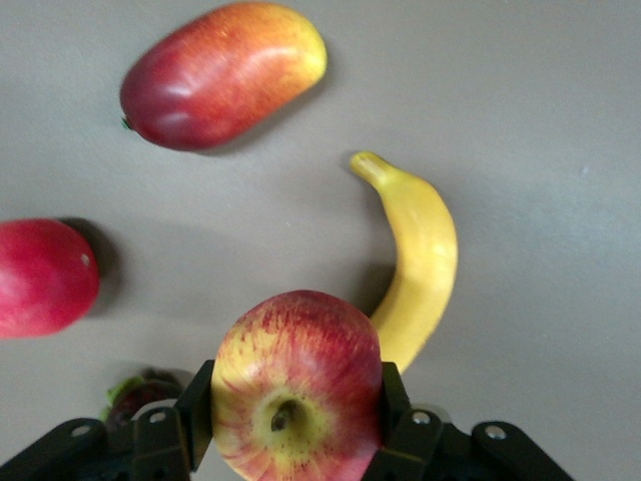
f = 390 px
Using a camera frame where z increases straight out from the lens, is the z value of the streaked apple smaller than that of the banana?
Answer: yes
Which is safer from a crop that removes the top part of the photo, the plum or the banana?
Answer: the plum
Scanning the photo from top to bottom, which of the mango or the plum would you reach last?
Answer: the plum
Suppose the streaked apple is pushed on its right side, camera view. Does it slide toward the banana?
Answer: no
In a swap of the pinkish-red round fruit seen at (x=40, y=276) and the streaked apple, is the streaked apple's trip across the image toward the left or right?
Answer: left
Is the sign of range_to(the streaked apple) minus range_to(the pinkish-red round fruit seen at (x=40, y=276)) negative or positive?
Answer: negative
